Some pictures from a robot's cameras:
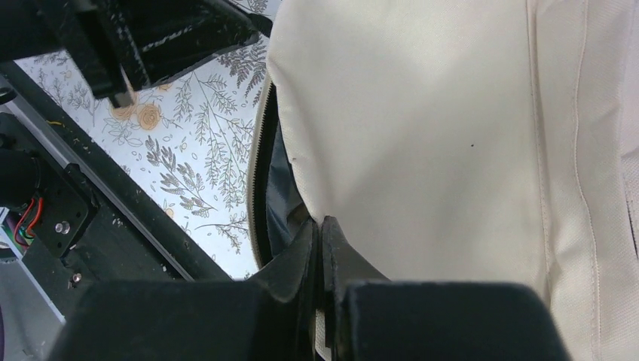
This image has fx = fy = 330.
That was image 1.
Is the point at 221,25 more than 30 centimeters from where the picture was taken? no
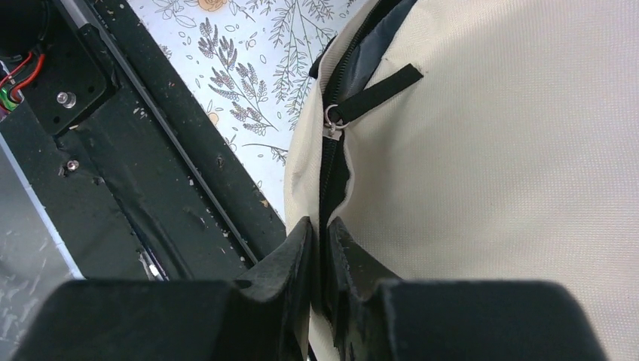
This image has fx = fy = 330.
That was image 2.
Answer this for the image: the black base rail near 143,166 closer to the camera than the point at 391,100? no
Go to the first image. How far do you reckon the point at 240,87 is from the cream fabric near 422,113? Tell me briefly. Close to 17.3 centimeters.
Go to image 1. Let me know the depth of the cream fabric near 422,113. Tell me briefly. 21.0 centimeters or so.
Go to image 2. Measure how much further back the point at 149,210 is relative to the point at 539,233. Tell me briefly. 12.0 centimeters.
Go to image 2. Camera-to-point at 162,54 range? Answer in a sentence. I'd say 27.2 centimeters.
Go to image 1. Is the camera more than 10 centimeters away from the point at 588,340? yes
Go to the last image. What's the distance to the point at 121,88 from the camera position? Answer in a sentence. Its depth is about 27.2 centimeters.
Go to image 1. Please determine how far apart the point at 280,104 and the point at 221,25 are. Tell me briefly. About 7.4 centimeters.
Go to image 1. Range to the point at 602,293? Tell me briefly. 17.4 centimeters.
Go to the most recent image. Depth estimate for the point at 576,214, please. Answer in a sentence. Its depth is about 13.2 centimeters.
